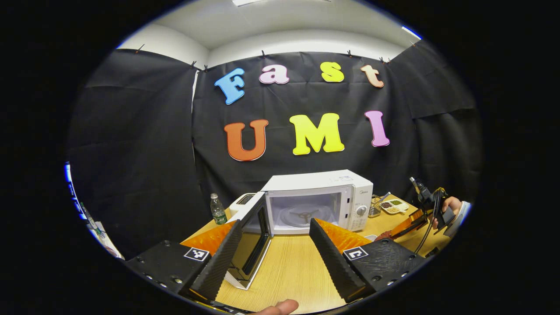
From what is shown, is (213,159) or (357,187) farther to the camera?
(213,159)

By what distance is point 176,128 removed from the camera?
29.12 inches

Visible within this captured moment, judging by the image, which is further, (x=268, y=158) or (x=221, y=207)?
(x=268, y=158)

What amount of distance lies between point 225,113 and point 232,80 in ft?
1.103

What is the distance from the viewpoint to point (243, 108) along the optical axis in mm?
905

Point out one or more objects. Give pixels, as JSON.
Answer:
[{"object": "door", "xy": [253, 236]}]

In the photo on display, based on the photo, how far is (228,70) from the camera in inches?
35.33

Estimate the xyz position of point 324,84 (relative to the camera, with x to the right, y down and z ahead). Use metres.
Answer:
(0.333, -0.609, 0.827)

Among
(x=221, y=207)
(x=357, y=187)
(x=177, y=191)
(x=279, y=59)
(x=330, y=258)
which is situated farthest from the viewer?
(x=279, y=59)

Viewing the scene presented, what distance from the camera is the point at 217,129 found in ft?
2.962

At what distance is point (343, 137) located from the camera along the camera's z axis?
2.720 feet

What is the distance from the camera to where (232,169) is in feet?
2.941

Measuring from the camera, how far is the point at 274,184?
54.1cm

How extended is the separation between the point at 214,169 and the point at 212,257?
90.6cm

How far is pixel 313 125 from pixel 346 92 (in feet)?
1.298

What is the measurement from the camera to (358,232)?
410mm

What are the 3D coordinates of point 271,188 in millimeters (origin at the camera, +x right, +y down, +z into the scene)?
(-20, 116, 484)

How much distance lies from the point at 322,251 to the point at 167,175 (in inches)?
36.12
